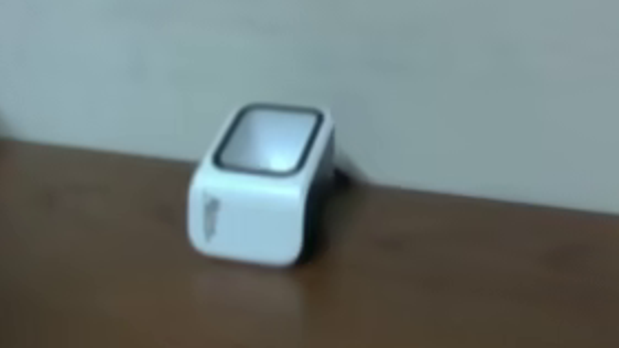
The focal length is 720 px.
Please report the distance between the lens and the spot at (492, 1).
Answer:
0.572 meters
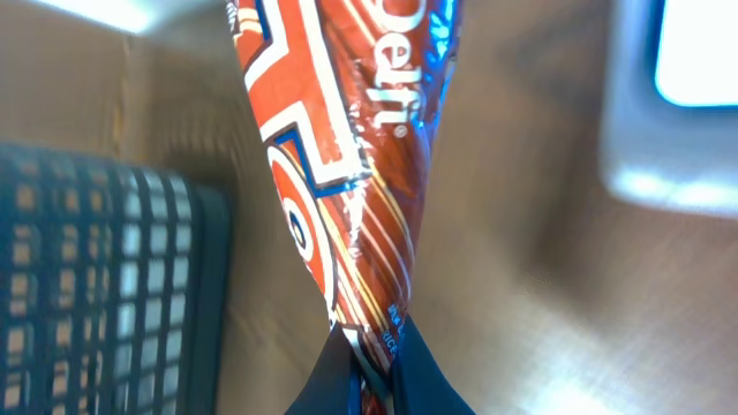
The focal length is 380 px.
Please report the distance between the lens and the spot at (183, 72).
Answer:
0.492 meters
